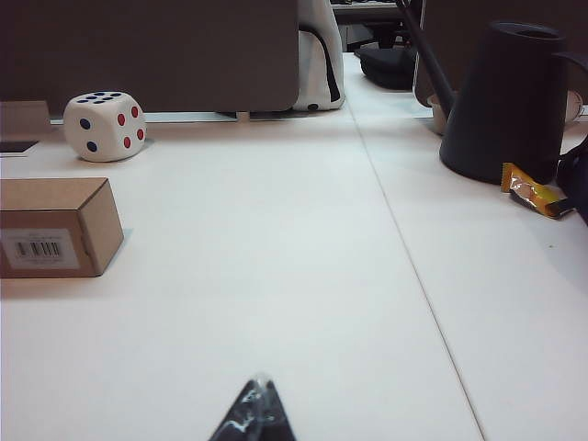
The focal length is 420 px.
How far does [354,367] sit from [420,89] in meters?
0.563

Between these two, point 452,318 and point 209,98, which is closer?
point 452,318

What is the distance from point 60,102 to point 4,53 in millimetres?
107

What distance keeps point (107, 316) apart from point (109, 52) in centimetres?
51.9

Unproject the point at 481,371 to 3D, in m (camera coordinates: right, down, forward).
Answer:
(0.120, 0.100, 0.277)

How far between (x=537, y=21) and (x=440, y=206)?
38.1 cm

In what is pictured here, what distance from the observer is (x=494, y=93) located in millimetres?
486

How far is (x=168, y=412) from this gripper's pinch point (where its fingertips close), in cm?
19.1

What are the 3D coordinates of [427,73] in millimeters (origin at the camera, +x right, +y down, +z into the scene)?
(193, -220, 630)

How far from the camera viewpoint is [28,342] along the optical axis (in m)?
0.305

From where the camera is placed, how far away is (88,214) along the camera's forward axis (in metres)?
0.354

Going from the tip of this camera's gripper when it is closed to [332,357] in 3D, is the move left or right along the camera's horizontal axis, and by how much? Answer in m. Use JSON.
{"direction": "right", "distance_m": 0.032}

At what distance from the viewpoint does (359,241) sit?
1.356 feet

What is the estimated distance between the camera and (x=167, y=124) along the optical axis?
0.747 m

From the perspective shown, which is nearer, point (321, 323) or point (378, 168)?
point (321, 323)

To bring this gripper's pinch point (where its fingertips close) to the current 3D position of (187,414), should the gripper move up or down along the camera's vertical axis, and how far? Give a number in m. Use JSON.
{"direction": "down", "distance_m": 0.081}

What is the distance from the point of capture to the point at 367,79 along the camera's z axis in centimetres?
103.3

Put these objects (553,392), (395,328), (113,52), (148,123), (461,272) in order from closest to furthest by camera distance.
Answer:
(553,392) < (395,328) < (461,272) < (113,52) < (148,123)

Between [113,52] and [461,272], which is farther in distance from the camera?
[113,52]

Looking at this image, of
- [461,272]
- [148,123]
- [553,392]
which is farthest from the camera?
[148,123]

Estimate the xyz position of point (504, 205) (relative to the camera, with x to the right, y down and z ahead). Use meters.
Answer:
(0.230, -0.016, 0.469)

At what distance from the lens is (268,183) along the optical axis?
531mm

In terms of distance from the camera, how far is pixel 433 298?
1.115ft

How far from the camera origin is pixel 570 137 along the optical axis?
653 mm

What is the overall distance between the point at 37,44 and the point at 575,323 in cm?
80.7

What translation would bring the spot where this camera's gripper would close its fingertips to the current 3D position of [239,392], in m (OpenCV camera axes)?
(-0.029, 0.073, 0.170)

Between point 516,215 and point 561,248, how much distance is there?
0.065 metres
